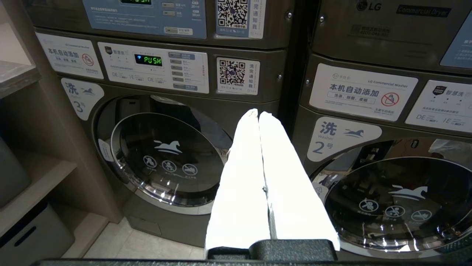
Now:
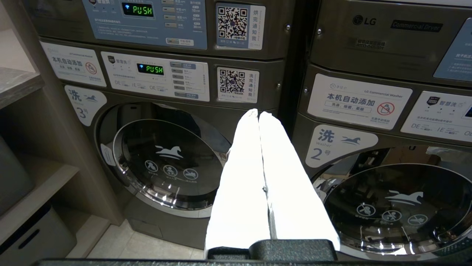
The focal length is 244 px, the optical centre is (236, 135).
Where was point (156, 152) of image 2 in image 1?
[155, 147]
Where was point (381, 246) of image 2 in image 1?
[384, 243]
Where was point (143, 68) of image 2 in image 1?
[141, 59]
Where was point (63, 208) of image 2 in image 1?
[60, 206]
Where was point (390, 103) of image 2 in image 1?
[394, 94]
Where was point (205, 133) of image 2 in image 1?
[205, 127]
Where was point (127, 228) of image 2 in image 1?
[126, 225]
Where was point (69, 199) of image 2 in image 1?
[67, 196]
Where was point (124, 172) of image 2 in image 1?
[122, 167]
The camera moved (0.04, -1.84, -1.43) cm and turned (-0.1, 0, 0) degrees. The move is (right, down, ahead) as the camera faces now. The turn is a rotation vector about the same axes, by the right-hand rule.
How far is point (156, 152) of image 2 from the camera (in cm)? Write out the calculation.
Same point in image 1: (155, 147)
Lens distortion: small
Corrected for the turn = (155, 147) rotated by (0.1, 0, 0) degrees = (155, 147)
Shift in y = 147 − 152 = -5 px, too small to triangulate
Estimated depth ≈ 81.4 cm
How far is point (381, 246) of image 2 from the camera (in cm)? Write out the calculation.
Same point in image 1: (384, 243)
Lens distortion: small
Corrected for the turn = (384, 243) rotated by (0.1, 0, 0) degrees = (384, 242)
Shift in y = 242 − 246 = -4 px, too small to triangulate
Estimated depth ≈ 83.7 cm
